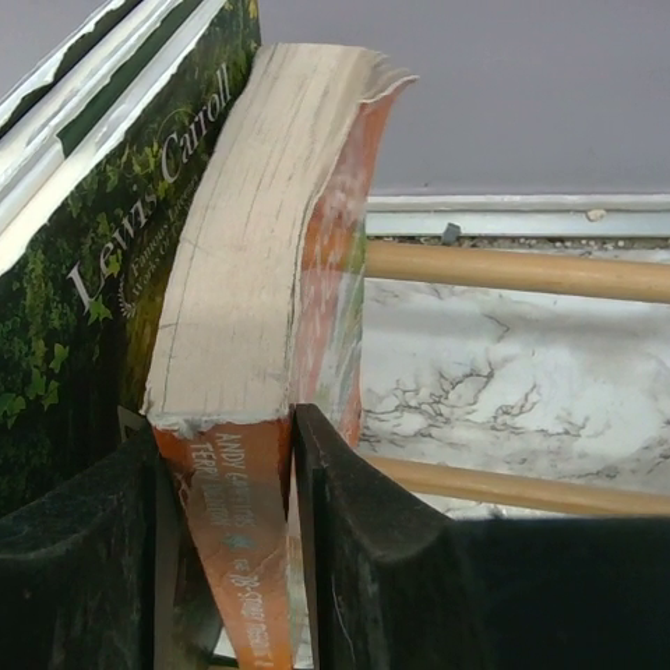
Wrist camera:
TCP advance needed to reach the green book at x=42, y=117 ... 39 mm
required lateral move for the green book at x=42, y=117 ... left
